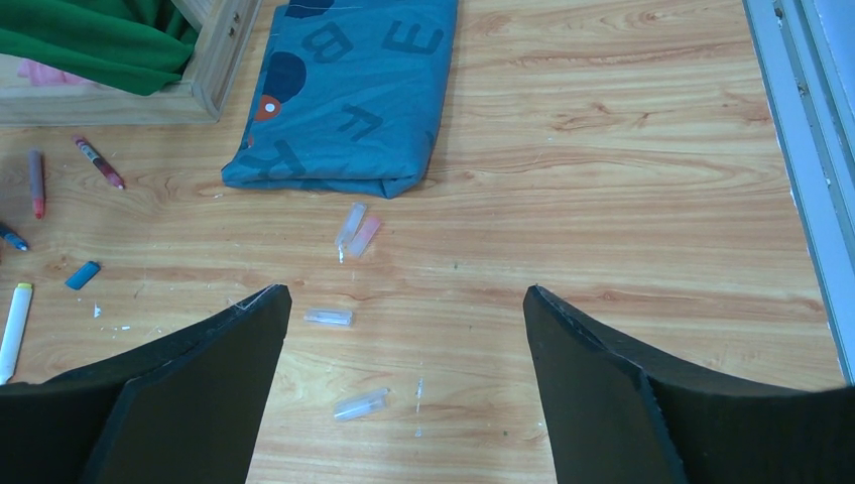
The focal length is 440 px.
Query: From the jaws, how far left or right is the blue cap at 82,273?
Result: Left: 33.8 centimeters
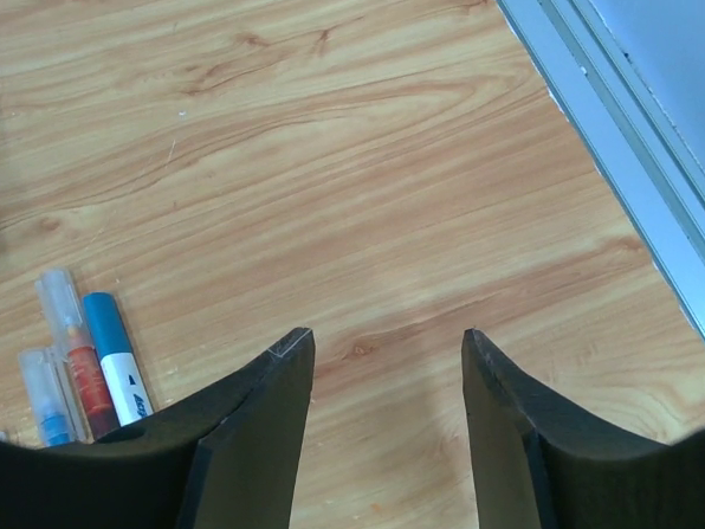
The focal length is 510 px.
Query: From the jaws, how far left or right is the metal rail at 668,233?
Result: Right: 13.7 centimeters
